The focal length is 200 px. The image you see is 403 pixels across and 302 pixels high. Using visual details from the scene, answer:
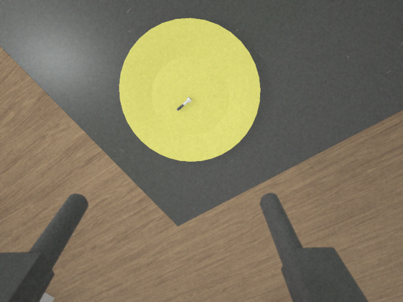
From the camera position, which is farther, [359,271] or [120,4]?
[359,271]

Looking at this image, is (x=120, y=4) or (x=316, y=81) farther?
(x=316, y=81)

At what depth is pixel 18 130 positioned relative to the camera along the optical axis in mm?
1214

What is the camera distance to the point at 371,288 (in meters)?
1.971

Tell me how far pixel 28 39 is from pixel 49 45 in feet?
0.117

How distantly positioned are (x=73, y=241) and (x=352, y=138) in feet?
7.059

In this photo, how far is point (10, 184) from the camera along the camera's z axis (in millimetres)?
1381

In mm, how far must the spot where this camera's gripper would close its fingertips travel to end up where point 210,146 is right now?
318

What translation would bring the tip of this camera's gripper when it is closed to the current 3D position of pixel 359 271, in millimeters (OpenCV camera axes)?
(1446, 1063, 1727)

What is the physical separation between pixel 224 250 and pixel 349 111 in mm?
1576

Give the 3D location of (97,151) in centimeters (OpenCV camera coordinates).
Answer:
(-65.4, 0.2, 128.2)

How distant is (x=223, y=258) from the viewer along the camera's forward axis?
5.735 ft

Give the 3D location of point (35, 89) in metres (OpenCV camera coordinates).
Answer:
(-0.904, -0.334, 1.113)

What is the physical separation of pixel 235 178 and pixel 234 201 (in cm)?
103.9

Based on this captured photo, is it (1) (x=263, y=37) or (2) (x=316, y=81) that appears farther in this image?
(2) (x=316, y=81)

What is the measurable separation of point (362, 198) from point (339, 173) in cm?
32.0

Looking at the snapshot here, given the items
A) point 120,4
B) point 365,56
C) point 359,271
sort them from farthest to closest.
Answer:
1. point 359,271
2. point 365,56
3. point 120,4

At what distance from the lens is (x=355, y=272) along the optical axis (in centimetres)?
186.0

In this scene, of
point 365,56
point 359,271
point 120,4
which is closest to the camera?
point 120,4

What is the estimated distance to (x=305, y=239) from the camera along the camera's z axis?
5.443ft

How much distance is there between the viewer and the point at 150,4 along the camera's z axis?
339 millimetres

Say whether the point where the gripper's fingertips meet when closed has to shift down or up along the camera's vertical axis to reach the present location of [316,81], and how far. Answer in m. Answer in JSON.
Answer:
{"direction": "up", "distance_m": 0.165}

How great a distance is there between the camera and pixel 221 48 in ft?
1.177

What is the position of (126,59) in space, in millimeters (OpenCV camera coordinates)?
(-130, -160, 357)

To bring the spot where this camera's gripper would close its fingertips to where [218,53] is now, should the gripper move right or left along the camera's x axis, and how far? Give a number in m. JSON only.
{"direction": "right", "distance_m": 0.047}

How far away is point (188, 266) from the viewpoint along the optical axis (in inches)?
70.24

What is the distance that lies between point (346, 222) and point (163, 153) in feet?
5.729
